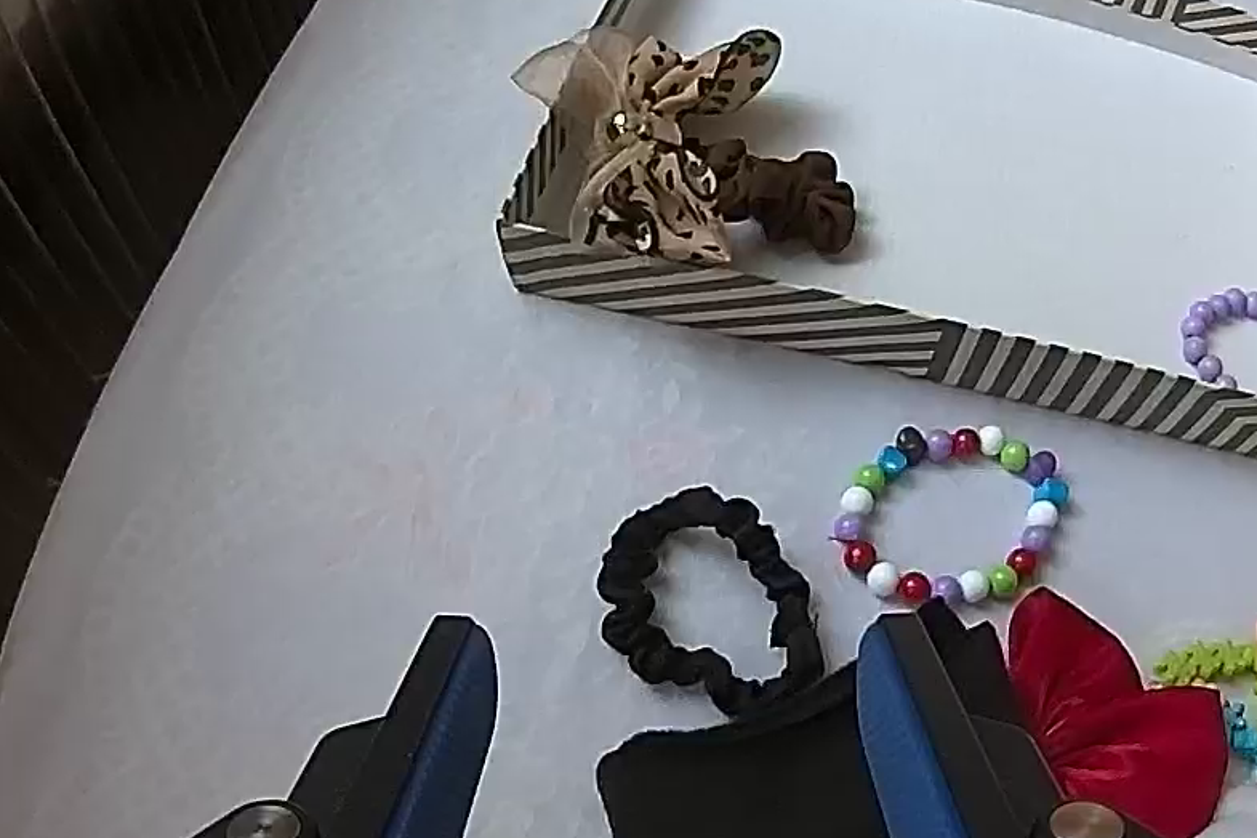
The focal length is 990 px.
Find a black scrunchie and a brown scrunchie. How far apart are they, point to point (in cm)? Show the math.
Black scrunchie: at (630, 558), depth: about 27.6 cm
Brown scrunchie: at (799, 196), depth: about 33.8 cm
Difference across the image: about 12.8 cm
Depth difference = 33.8 - 27.6 = 6.2 cm
Straight-line distance = sqrt(difference across the image^2 + depth difference^2) = sqrt(12.8^2 + 6.2^2) = 14.2 cm
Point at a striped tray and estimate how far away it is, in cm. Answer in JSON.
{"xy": [719, 298], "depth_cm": 31.3}
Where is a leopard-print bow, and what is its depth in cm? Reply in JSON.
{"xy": [630, 95], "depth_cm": 34.6}
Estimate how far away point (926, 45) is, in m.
0.41
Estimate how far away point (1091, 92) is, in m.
0.40
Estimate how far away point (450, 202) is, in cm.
36.6
